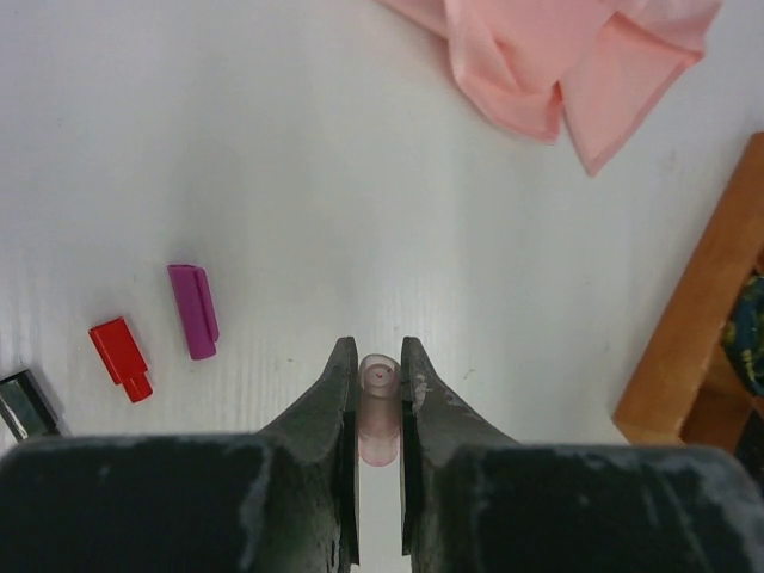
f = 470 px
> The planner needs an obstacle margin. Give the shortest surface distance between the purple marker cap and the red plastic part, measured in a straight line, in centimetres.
1.7
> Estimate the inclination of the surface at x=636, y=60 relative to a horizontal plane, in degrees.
9
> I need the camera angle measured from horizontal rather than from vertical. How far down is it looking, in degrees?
60
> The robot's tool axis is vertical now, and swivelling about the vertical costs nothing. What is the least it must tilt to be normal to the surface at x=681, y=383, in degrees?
90
